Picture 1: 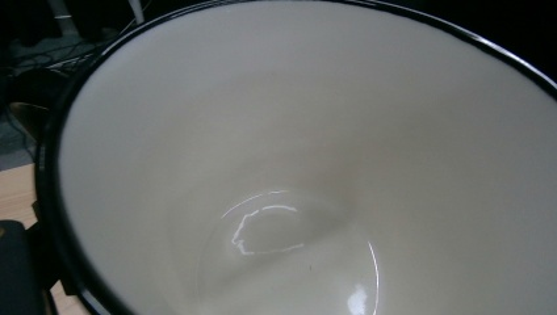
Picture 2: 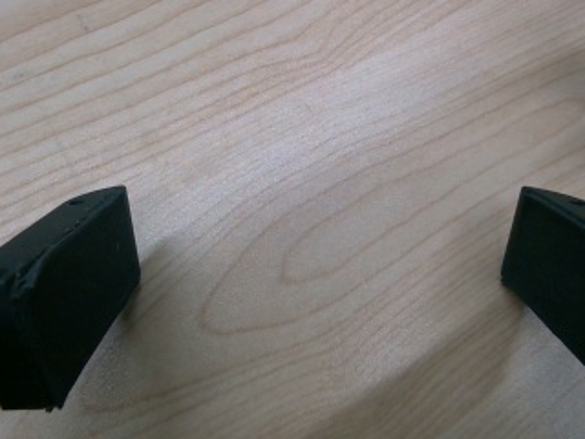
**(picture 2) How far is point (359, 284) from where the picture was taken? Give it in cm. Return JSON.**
{"estimate_cm": 9.5}

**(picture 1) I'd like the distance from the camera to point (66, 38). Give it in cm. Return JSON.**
{"estimate_cm": 177.1}

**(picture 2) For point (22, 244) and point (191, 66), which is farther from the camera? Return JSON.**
{"estimate": "point (191, 66)"}

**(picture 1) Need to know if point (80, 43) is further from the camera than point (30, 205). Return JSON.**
{"estimate": true}

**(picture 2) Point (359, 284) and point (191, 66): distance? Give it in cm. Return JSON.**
{"estimate_cm": 8.2}

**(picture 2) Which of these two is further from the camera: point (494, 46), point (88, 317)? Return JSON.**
{"estimate": "point (494, 46)"}

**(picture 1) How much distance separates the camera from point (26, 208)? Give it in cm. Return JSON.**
{"estimate_cm": 22.2}

